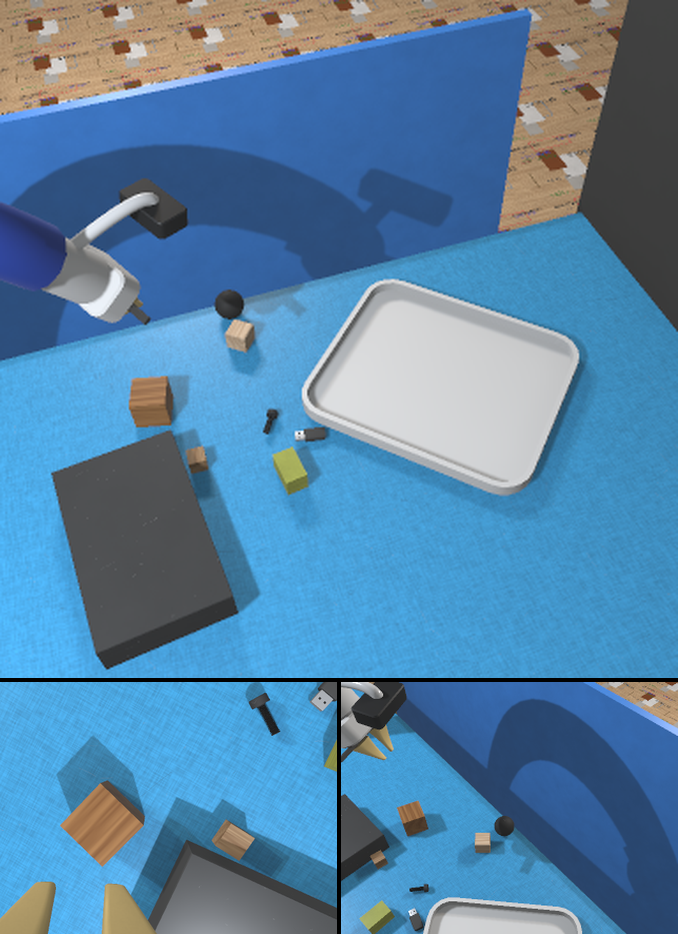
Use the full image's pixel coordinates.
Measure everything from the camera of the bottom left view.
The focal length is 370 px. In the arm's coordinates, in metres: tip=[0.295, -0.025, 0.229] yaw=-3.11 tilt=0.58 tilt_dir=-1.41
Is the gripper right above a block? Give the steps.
Block: at (104, 822)
Going straight down, the gripper lands at: (125, 810)
Gap right in the image ≈ -0.016 m
Gap up in the image ≈ -0.010 m
Image right, in the arm's axes = (cos(yaw), sin(yaw)) = (cos(-3.11), sin(-3.11)) = (-1.000, -0.032)
Image up, in the arm's axes = (-sin(yaw), cos(yaw)) = (0.032, -1.000)
Move = gap right × image right + gap up × image up = -0.016 × (-1.000, -0.032) + (-0.010) × (0.032, -1.000) = (0.016, 0.011) m
Goal = tip + move = (0.295, -0.025) + (0.016, 0.011) = (0.311, -0.014) m
Distance to move = √(0.016² + 0.011²) = 0.019 m
Lined up (within 0.02 m)? 0.019 < 0.02, so yes
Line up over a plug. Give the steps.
Plug: at (335, 685)
Going straight down, the gripper lands at: (125, 810)
Gap right in the image ≈ 0.161 m
Gap up in the image ≈ 0.102 m
Image right, in the arm's axes = (cos(yaw), sin(yaw)) = (cos(-3.11), sin(-3.11)) = (-1.000, -0.032)
Image up, in the arm's axes = (-sin(yaw), cos(yaw)) = (0.032, -1.000)
Move = gap right × image right + gap up × image up = 0.161 × (-1.000, -0.032) + 0.102 × (0.032, -1.000) = (-0.158, -0.107) m
Goal = tip + move = (0.295, -0.025) + (-0.158, -0.107) = (0.137, -0.132) m
Distance to move = √((-0.158)² + (-0.107)²) = 0.191 m
Lined up to begin with (within 0.02 m)? 0.191 ≥ 0.02, so no
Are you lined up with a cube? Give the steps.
Cube: at (232, 840)
Going straight down, the gripper lands at: (125, 810)
Gap right in the image ≈ 0.086 m
Gap up in the image ≈ -0.025 m
Image right, in the arm's axes = (cos(yaw), sin(yaw)) = (cos(-3.11), sin(-3.11)) = (-1.000, -0.032)
Image up, in the arm's axes = (-sin(yaw), cos(yaw)) = (0.032, -1.000)
Move = gap right × image right + gap up × image up = 0.086 × (-1.000, -0.032) + (-0.025) × (0.032, -1.000) = (-0.087, 0.022) m
Goal = tip + move = (0.295, -0.025) + (-0.087, 0.022) = (0.208, -0.003) m
Distance to move = √((-0.087)² + 0.022²) = 0.090 m
Lined up (within 0.02 m)? 0.090 ≥ 0.02, so no
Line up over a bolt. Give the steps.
Bolt: at (265, 712)
Going straight down, the gripper lands at: (125, 810)
Gap right in the image ≈ 0.109 m
Gap up in the image ≈ 0.080 m
Image right, in the arm's axes = (cos(yaw), sin(yaw)) = (cos(-3.11), sin(-3.11)) = (-1.000, -0.032)
Image up, in the arm's axes = (-sin(yaw), cos(yaw)) = (0.032, -1.000)
Move = gap right × image right + gap up × image up = 0.109 × (-1.000, -0.032) + 0.080 × (0.032, -1.000) = (-0.106, -0.083) m
Goal = tip + move = (0.295, -0.025) + (-0.106, -0.083) = (0.189, -0.108) m
Distance to move = √((-0.106)² + (-0.083)²) = 0.135 m
Lined up to begin with (within 0.02 m)? 0.135 ≥ 0.02, so no
